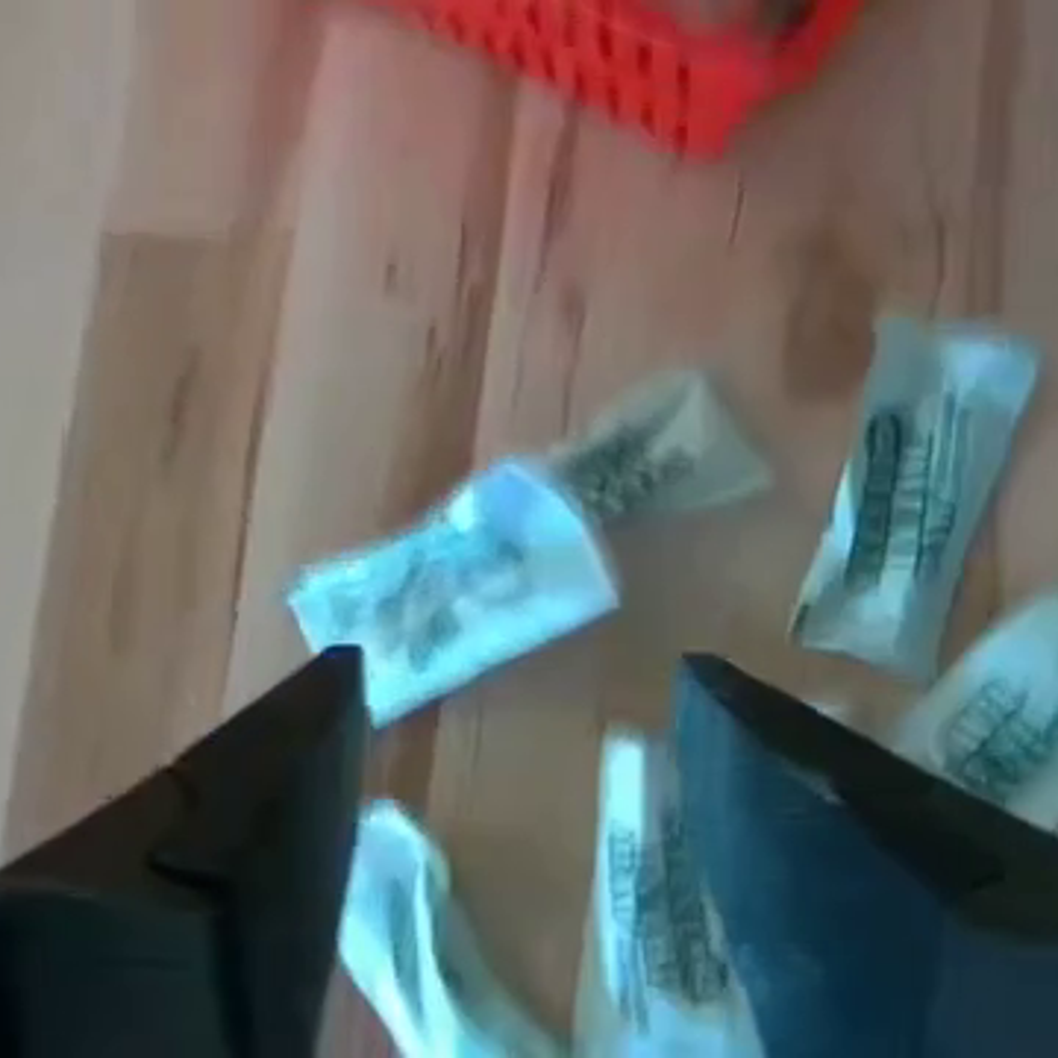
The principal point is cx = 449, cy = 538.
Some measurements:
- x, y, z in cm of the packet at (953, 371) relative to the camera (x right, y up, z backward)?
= (9.2, 3.0, -17.3)
